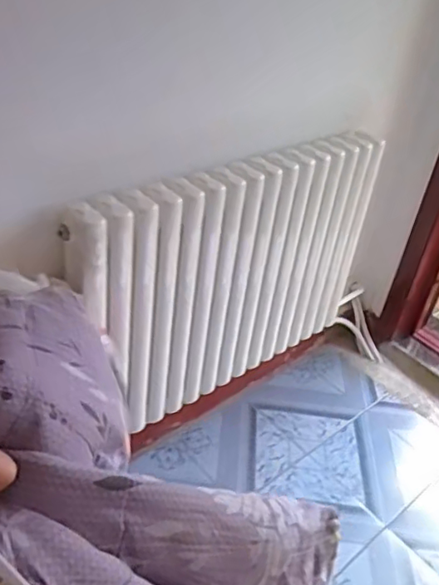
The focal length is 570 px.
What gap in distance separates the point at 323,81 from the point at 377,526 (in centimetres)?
130.1

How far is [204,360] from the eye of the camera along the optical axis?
5.077ft

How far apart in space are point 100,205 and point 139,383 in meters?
0.468

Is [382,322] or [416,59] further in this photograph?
[382,322]

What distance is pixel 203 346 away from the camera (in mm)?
1515

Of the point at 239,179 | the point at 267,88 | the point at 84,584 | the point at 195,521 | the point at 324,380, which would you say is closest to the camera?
the point at 84,584

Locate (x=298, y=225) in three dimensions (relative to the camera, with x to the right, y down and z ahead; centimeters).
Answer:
(21.4, -18.3, 152.9)

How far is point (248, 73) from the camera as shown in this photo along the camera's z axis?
1506 millimetres

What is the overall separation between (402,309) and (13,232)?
1.516 metres

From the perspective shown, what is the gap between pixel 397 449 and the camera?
1.890 metres

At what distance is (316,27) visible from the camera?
143.0 centimetres

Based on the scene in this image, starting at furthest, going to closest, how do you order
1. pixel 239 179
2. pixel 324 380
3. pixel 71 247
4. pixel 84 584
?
pixel 324 380 → pixel 239 179 → pixel 71 247 → pixel 84 584

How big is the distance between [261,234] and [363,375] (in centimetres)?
91.5

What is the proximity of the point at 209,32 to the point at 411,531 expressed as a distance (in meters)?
1.456

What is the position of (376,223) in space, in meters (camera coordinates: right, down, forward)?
(0.582, -0.261, 2.103)

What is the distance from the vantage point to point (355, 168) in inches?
60.51

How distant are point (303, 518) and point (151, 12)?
2.476 ft

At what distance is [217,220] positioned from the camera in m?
1.300

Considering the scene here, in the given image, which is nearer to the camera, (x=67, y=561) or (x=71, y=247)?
(x=67, y=561)

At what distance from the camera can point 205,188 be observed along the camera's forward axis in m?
1.227

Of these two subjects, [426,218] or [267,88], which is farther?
[426,218]

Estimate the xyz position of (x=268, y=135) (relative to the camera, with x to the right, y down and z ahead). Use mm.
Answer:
(158, -502, 1793)

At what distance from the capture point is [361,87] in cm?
171.6
